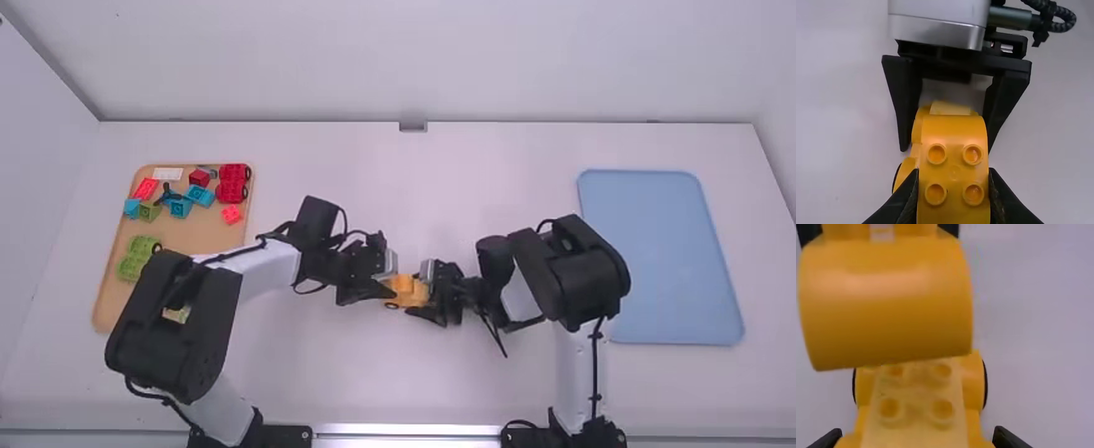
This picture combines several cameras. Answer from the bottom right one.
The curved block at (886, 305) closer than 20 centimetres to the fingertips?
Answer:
yes
